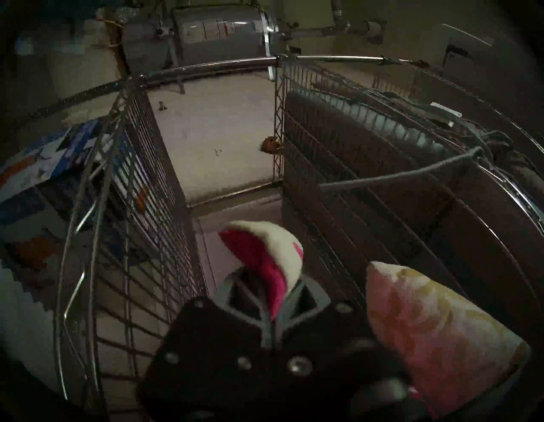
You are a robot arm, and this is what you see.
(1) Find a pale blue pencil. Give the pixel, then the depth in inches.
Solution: No pale blue pencil in this image.
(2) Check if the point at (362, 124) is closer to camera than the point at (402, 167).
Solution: No.
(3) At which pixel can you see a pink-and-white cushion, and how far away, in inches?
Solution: (265, 253), 3.7 in
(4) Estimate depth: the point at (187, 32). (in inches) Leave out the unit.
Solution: 58.6
